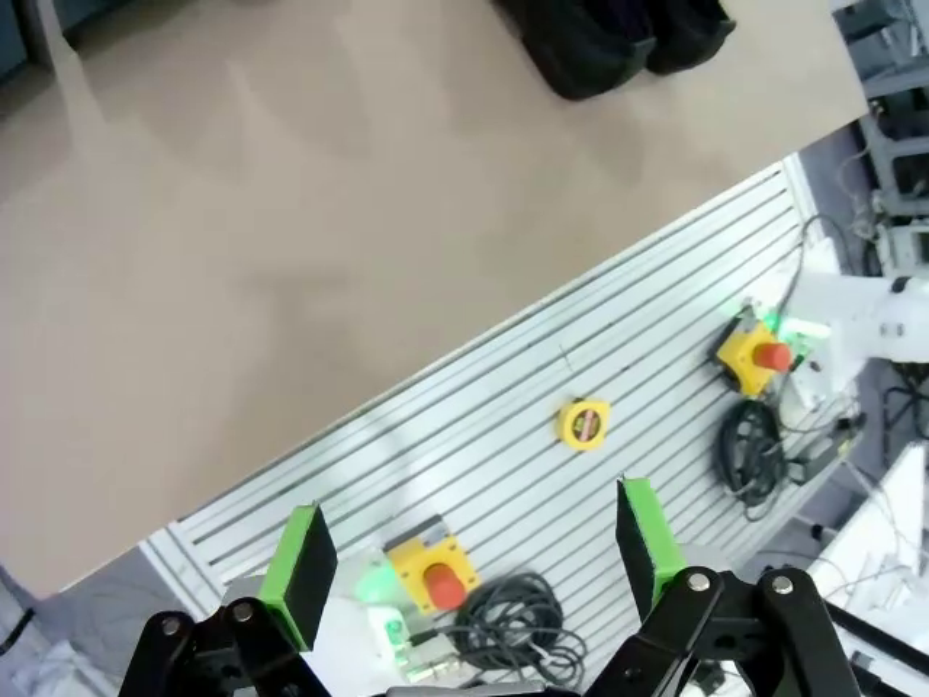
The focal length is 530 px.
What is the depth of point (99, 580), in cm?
112.6
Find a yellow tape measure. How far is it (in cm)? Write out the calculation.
Pixel: (584, 423)
Edges: (578, 451), (586, 397)
Span in pixels = √((586 - 578)² + (451 - 397)²) = 55 px
Physical span ≈ 6.3 cm
Distance = focal length × physical span / span in pixels = 530 × 6.3 / 55 = 60.7 cm
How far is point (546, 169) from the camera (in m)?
0.424
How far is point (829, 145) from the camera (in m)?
1.748
